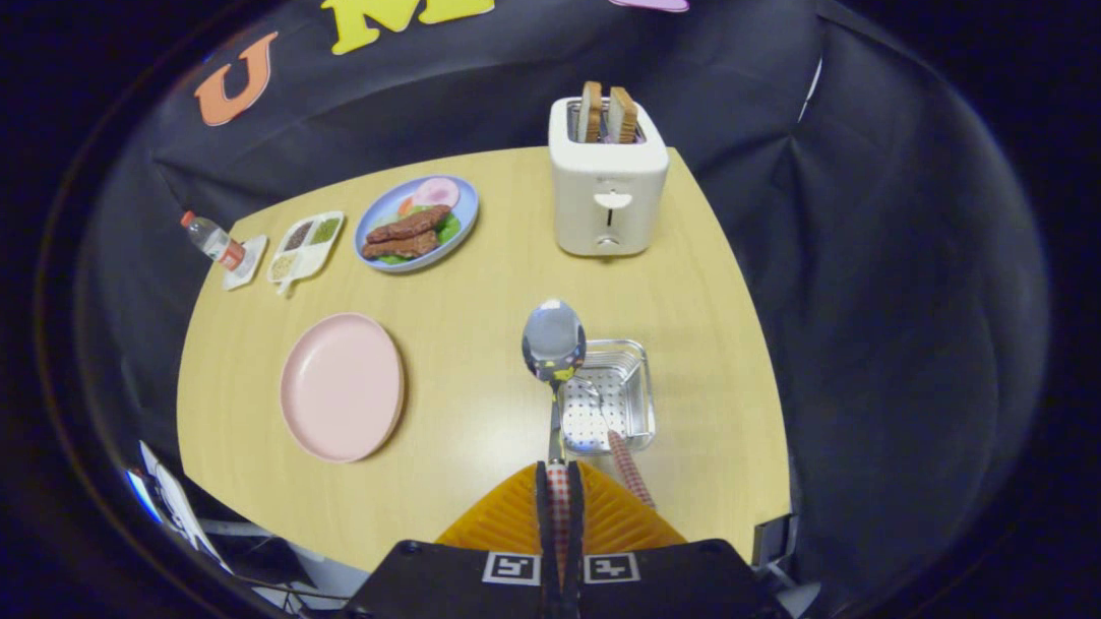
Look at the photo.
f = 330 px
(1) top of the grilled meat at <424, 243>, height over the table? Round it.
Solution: It reaches 5 centimetres.
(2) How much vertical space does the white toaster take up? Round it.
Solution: Its top is 17 centimetres up.
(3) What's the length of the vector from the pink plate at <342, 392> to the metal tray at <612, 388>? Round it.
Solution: 34 centimetres or so.
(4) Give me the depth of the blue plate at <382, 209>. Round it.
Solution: The depth is 45 centimetres.
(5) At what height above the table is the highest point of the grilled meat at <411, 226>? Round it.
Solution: It reaches 5 centimetres.
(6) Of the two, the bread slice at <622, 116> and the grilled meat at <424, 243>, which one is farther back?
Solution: The grilled meat is deeper.
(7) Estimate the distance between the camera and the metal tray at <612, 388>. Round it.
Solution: Maybe 34 centimetres.
